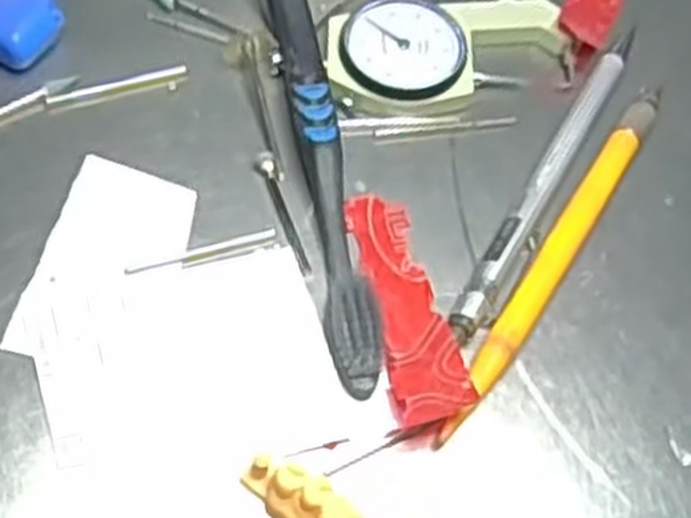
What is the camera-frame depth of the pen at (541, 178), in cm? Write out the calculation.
Opposite edges: (630, 33), (455, 336)
True size across the line of sight ≈ 10.0 cm
Apparent size = √((630 − 455)² + (336 − 33)²) = 350 px
Focal length ≈ 1020 px
Depth = focal length × true size ÷ apparent size = 1020 × 10.0 ÷ 350 = 29.1 cm
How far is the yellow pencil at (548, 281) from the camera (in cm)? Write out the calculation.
Opposite edges: (656, 94), (440, 444)
True size across the line of sight ≈ 11.4 cm
Apparent size = √((656 − 440)² + (444 − 94)²) = 411 px
Depth = focal length × true size ÷ apparent size = 1020 × 11.4 ÷ 411 = 28.3 cm
